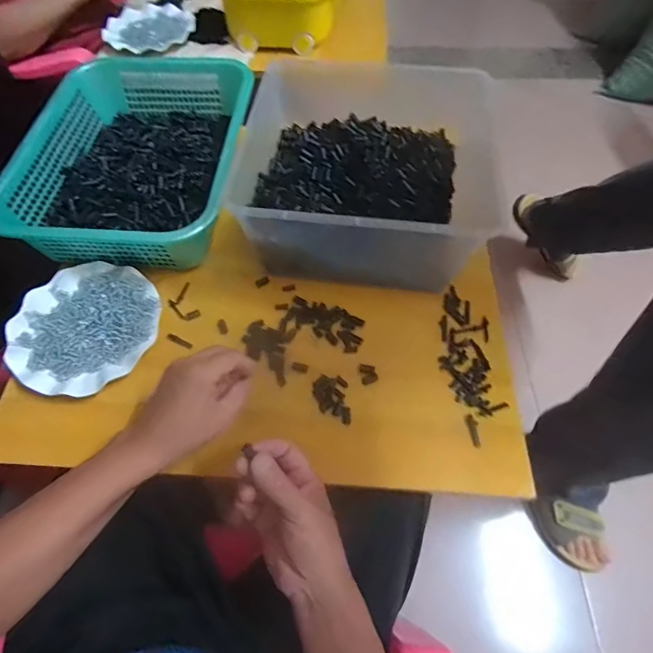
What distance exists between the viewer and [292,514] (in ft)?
1.143

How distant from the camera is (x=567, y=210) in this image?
95.3cm

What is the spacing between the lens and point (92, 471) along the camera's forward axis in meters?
0.368

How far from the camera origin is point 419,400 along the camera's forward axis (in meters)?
0.495

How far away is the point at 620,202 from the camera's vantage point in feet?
2.805

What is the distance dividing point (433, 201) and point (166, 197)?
367mm

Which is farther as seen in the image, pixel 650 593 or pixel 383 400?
pixel 650 593

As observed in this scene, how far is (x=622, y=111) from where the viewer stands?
155.1 cm

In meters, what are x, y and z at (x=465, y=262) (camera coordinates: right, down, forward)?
(0.184, -0.086, 0.586)

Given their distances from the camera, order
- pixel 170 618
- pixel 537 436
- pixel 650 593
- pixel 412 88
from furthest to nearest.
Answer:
pixel 650 593
pixel 537 436
pixel 412 88
pixel 170 618

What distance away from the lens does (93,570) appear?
45.0 centimetres

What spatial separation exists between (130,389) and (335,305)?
270 millimetres

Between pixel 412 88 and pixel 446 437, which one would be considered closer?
pixel 446 437

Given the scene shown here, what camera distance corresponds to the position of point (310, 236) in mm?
548

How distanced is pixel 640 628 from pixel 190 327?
1.346 metres

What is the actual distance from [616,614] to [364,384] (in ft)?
3.924

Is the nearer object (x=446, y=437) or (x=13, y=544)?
(x=13, y=544)

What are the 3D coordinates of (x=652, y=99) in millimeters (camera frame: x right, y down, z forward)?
(1147, -805, 1597)

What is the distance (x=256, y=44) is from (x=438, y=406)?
2.591 feet

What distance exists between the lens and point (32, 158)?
0.553m

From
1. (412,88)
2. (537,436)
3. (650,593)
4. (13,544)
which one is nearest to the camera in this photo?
(13,544)

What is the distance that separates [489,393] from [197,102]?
652 millimetres

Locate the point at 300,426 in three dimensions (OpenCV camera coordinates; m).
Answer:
(-0.029, 0.111, 0.470)
